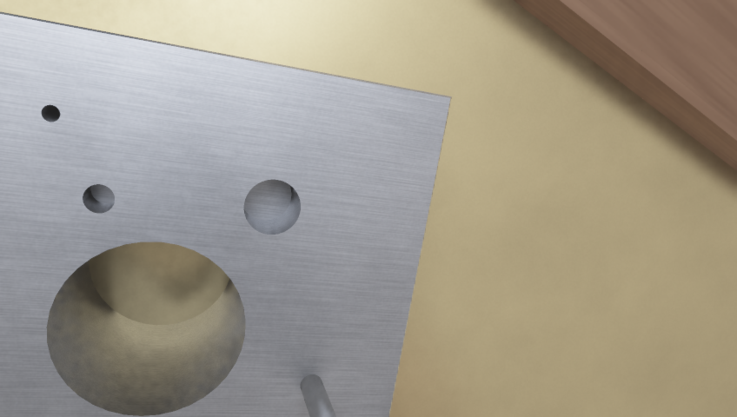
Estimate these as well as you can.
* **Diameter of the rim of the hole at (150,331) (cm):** 5.1 centimeters
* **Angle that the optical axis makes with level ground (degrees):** 69 degrees
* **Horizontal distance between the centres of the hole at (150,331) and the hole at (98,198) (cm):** 3.8 centimeters
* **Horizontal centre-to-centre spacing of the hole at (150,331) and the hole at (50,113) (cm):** 6.1 centimeters
